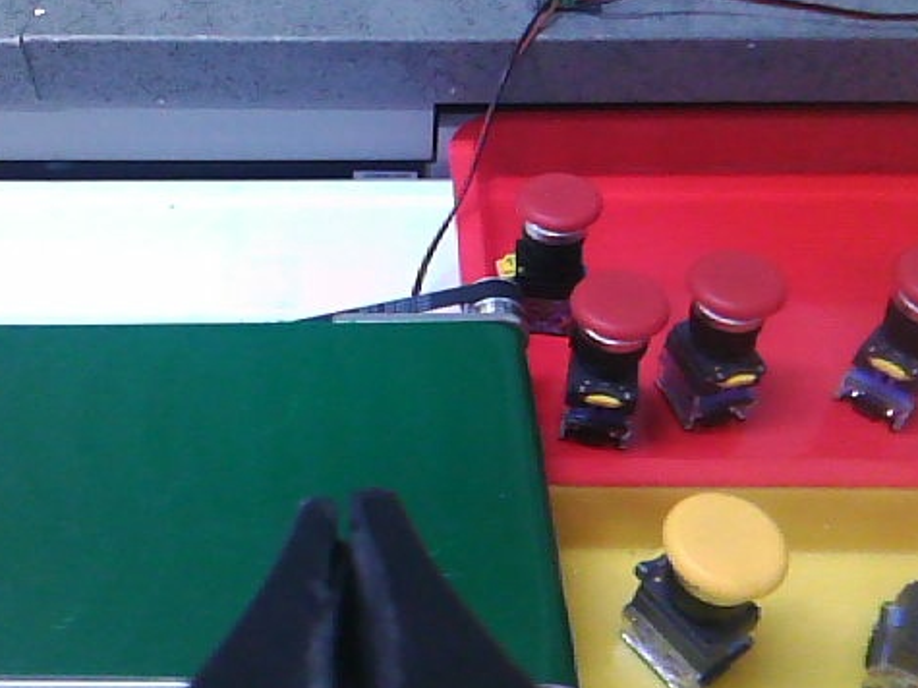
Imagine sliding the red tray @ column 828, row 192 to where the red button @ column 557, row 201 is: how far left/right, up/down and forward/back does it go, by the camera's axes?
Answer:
Left: 17.9 cm, down: 1.8 cm, back: 11.7 cm
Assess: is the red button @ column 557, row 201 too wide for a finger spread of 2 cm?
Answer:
Yes
